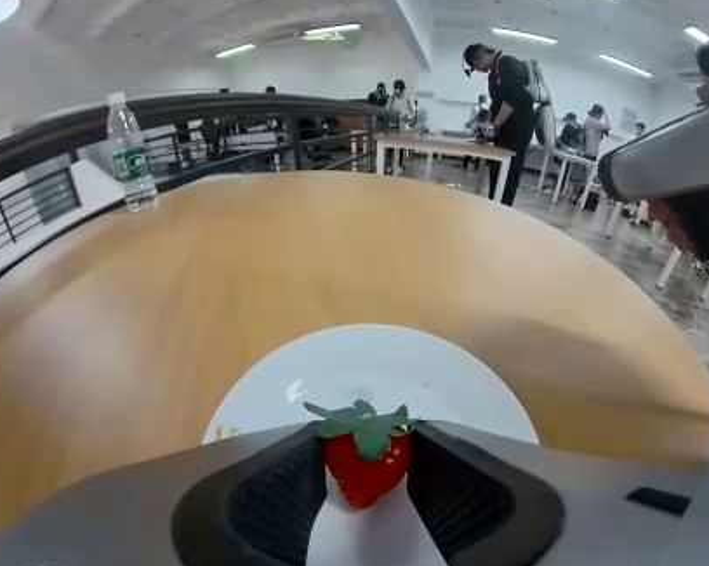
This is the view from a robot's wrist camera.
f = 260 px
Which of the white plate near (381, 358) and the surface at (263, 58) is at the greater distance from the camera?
surface at (263, 58)
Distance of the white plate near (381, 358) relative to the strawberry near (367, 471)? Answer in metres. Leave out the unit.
0.08
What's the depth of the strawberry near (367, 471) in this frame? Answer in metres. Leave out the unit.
0.07
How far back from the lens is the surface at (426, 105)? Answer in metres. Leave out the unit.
4.90
